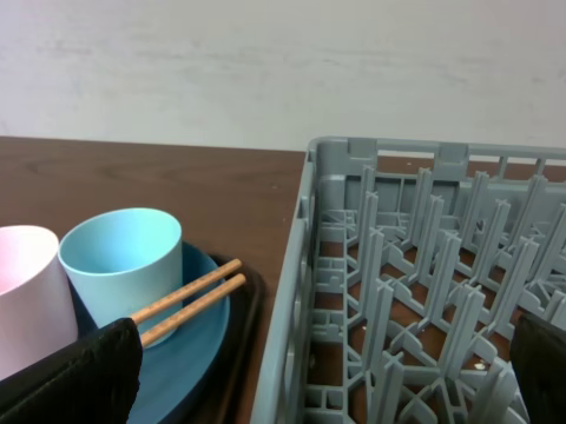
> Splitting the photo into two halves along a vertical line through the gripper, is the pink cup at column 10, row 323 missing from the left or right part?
Right
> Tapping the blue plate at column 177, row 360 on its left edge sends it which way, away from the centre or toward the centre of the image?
Toward the centre
